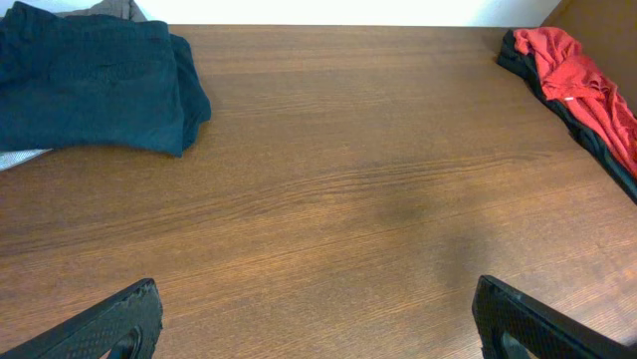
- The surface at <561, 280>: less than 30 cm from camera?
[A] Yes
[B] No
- [B] No
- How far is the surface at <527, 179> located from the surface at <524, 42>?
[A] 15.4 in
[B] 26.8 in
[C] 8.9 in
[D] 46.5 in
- [A] 15.4 in
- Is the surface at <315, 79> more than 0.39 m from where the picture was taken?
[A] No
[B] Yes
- [B] Yes
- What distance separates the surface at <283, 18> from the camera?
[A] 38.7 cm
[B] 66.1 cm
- [B] 66.1 cm
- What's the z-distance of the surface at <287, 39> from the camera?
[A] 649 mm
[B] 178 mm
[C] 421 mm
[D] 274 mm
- [A] 649 mm
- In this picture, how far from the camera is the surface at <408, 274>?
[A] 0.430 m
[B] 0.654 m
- [A] 0.430 m
